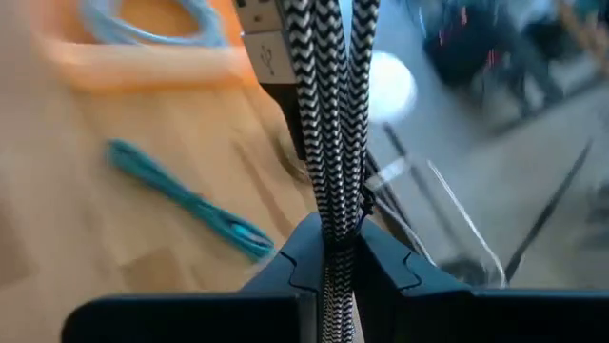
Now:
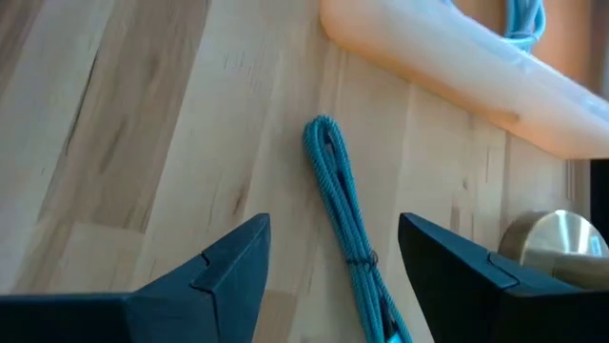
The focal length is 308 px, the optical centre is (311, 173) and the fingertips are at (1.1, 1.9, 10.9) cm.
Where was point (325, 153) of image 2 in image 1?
[128, 158]
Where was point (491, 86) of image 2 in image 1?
[202, 70]
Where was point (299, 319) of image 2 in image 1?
[181, 258]
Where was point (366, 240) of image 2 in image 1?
[187, 190]
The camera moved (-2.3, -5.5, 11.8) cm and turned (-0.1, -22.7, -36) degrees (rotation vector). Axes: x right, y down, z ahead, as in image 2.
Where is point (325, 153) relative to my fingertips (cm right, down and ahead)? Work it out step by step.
Same point in image 1: (128, 158)
Lens distortion: small
With the camera's turn undone = (128, 158) rotated by (0.1, 22.7, 36) degrees = (298, 102)
Disparity in y = 102 - 153 = -51 px
Pixels from centre = 102 - 173 = -71 px
Depth = (focal length * move down - pixels from centre * move ahead) / disparity = (308 * (-5.5) - (-71) * 11.8) / (-51) = (-1694 - (-837.8)) / (-51) = -856.2 / (-51) = 16.8 cm
Right of the camera = (x - centre x) * depth / focal length = (325 - 311) * 16.8 / 308 = 0.8 cm
Down from the camera = (y - centre y) * depth / focal length = (153 - 173) * 16.8 / 308 = -1.1 cm
Offset = (right, down, depth) - fingertips = (0.8, -1.1, 16.8) - (1.1, 1.9, 10.9) = (-0.3, -3.0, 5.9) cm
If I closed now, would that point be between the fingertips? no
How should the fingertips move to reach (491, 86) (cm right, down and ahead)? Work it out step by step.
Same point in image 1: (202, 70)
Lens distortion: small
With the camera's turn undone = (202, 70) rotated by (0.1, 22.7, 36) degrees = (400, 64)
Disparity in x = 400 - 491 = -91 px
Pixels from centre = 400 - 311 = 89 px
Depth = (focal length * move right - pixels from centre * move ahead) / disparity = (308 * (-2.3) - 89 * 11.8) / (-91) = (-708.4 - 1050.2) / (-91) = -1758.6 / (-91) = 19.3 cm
Right of the camera = (x - centre x) * depth / focal length = (491 - 311) * 19.3 / 308 = 11.3 cm
Down from the camera = (y - centre y) * depth / focal length = (86 - 173) * 19.3 / 308 = -5.5 cm
Offset = (right, down, depth) - fingertips = (11.3, -5.5, 19.3) - (1.1, 1.9, 10.9) = (10.2, -7.4, 8.4) cm
If I closed now, would that point be between the fingertips? no
